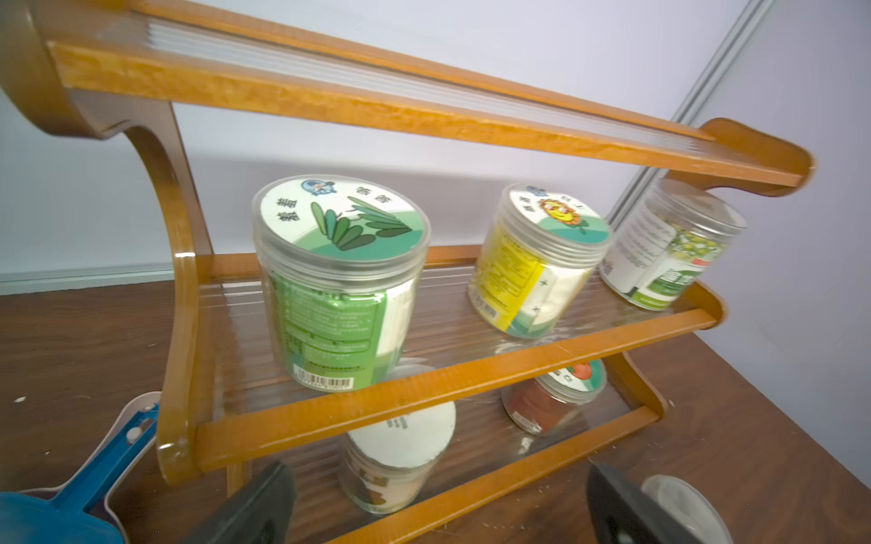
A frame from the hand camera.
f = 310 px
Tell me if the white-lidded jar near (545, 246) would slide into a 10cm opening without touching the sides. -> Yes
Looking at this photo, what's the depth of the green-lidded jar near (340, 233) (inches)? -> About 5.7in.
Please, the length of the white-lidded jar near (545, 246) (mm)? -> Roughly 112mm.
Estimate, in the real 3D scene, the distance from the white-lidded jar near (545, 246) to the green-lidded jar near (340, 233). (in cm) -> Roughly 13.0cm in a straight line.
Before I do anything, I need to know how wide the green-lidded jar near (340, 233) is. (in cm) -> Probably around 7.9cm.
